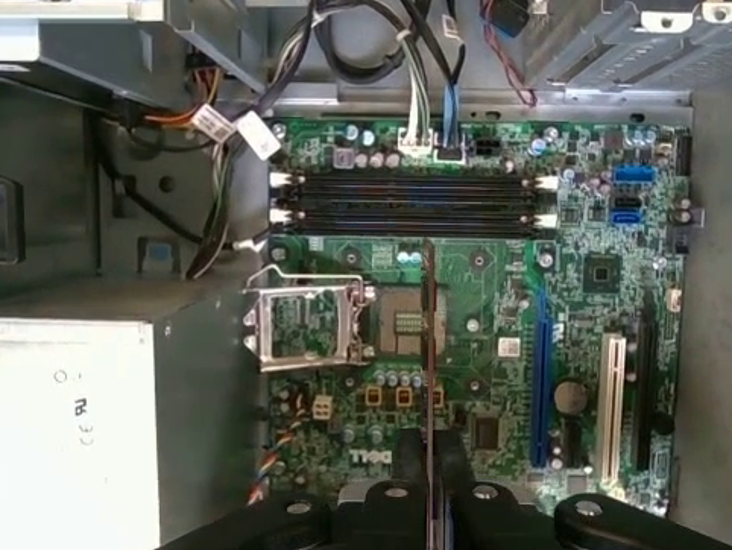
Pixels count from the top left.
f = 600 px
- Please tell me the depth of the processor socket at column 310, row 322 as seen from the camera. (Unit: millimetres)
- Roughly 362 millimetres from the viewpoint.
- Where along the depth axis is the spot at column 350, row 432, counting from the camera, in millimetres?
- Somewhere near 360 millimetres.
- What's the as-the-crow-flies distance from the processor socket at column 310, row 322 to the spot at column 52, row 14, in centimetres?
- approx 21.1 centimetres
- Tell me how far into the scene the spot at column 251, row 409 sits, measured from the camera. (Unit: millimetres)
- 361 millimetres.
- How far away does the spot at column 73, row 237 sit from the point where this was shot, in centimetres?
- It's about 34.7 centimetres away.
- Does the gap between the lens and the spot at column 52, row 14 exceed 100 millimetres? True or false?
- true
